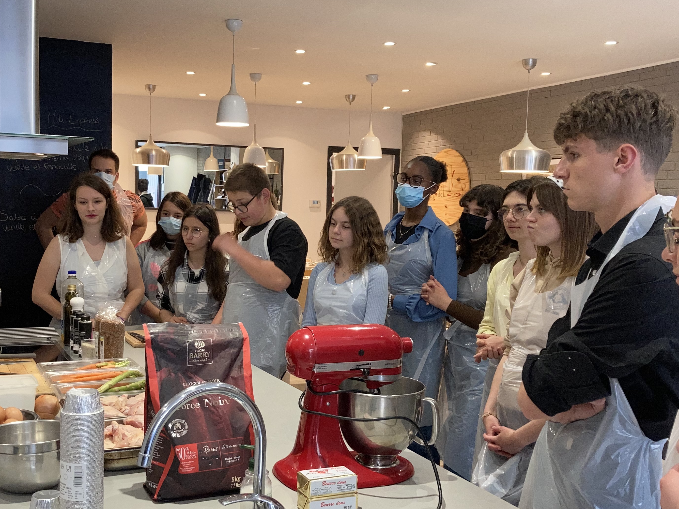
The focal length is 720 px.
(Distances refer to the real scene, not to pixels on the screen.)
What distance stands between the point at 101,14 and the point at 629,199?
4376 mm

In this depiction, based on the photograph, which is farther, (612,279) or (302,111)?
(302,111)

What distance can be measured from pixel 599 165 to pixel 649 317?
0.36 metres

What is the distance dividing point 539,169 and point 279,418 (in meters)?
4.80

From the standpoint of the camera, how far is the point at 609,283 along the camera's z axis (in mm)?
1555

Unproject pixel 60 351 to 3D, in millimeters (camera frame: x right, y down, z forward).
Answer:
(-1200, 419, 2997)

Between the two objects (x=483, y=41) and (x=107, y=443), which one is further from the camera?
(x=483, y=41)

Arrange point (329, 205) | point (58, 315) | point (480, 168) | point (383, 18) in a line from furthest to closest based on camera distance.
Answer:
1. point (329, 205)
2. point (480, 168)
3. point (383, 18)
4. point (58, 315)

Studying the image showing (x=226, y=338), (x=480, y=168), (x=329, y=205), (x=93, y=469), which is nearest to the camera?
(x=93, y=469)

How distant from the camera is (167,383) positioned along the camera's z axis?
1.48m

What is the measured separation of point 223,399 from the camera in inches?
58.2

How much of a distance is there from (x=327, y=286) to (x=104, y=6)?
282 cm

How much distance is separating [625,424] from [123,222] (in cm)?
266

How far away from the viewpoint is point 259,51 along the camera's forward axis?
20.8ft

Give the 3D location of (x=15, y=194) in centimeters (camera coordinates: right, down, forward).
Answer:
(-237, -44, 511)

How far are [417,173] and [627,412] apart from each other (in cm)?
239

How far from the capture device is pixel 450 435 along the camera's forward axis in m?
3.50

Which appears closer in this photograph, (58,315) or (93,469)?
(93,469)

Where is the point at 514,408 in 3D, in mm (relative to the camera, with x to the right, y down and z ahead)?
(559, 498, 2350)

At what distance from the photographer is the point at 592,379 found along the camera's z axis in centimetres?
154

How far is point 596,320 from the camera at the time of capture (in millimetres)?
1555

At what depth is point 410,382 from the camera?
1.69 metres

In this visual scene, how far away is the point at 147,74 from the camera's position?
7.53 metres
